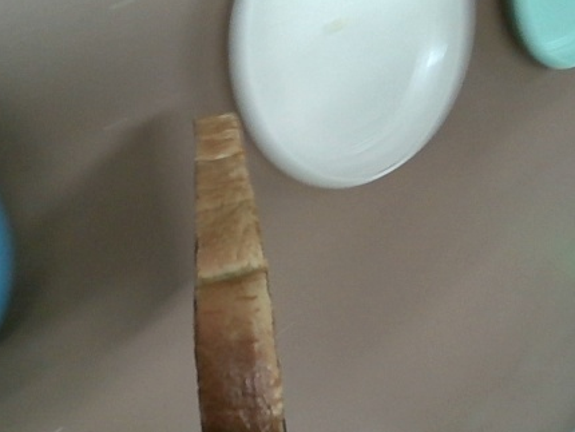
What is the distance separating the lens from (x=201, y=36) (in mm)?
322

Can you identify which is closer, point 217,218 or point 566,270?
point 217,218

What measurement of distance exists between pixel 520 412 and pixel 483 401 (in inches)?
4.75

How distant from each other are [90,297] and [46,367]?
55mm

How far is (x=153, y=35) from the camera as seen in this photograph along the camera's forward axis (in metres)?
0.31

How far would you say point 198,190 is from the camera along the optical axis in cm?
16.2

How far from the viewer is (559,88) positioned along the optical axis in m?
0.54

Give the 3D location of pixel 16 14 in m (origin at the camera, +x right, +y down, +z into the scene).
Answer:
(-0.139, -0.104, 0.266)

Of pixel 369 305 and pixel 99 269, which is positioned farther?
pixel 369 305

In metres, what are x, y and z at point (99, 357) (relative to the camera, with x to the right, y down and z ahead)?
(-0.130, 0.098, 0.352)

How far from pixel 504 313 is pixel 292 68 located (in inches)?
17.25

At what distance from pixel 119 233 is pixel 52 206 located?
0.04 m

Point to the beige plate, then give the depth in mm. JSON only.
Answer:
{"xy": [351, 39], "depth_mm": 372}

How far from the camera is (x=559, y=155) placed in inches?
22.85

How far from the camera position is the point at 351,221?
17.32 inches

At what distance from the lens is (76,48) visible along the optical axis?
286mm

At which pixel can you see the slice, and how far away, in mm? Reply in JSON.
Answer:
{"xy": [233, 308], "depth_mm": 117}

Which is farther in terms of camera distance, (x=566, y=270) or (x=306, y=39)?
(x=566, y=270)

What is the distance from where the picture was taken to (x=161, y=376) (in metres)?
0.39
